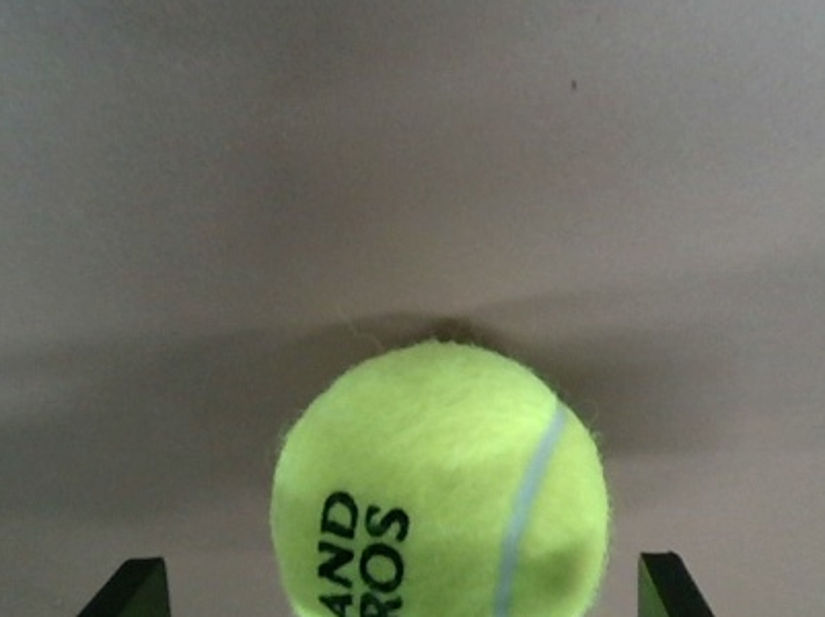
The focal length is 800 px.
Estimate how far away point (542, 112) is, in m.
0.157
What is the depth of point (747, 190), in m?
0.166
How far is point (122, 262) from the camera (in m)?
0.172
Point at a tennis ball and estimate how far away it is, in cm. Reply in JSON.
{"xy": [441, 494], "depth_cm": 13.8}
